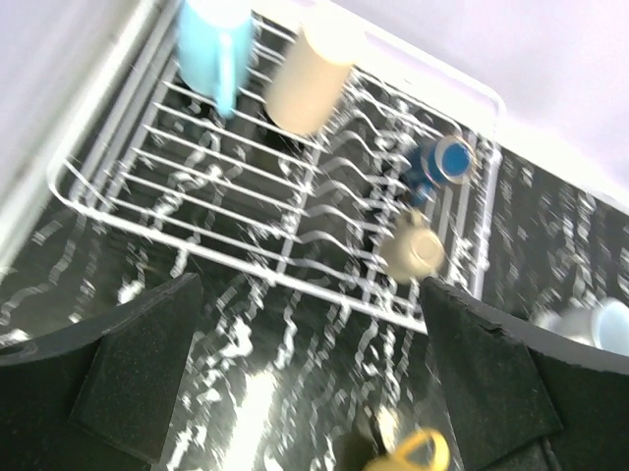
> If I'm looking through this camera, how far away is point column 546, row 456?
Approx. 74 mm.
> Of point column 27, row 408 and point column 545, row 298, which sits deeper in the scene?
Point column 545, row 298.
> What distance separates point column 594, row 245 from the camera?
Approx. 636 mm.
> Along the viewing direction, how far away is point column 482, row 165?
Approx. 594 mm.
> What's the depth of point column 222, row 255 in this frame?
Approx. 432 mm.
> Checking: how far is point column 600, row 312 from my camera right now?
Approx. 476 mm.
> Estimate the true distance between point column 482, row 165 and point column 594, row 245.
Approx. 248 mm.
